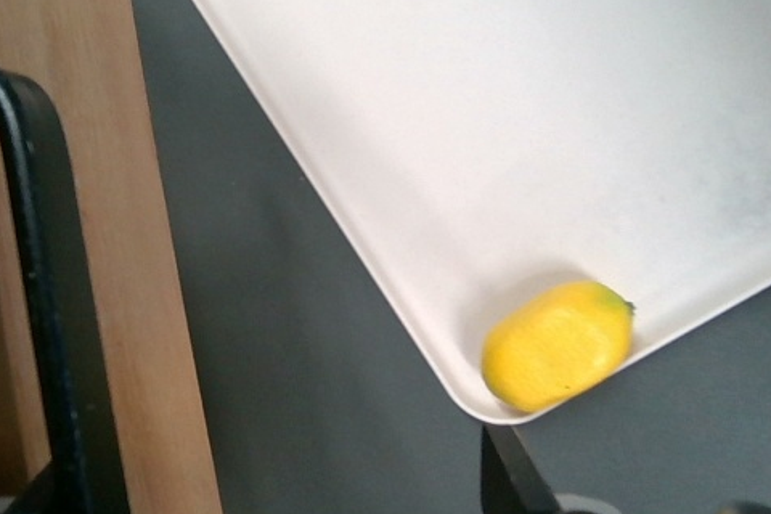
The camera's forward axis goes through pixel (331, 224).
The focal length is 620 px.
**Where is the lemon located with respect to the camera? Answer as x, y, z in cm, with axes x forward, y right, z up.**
(30.4, 11.5, -5.7)

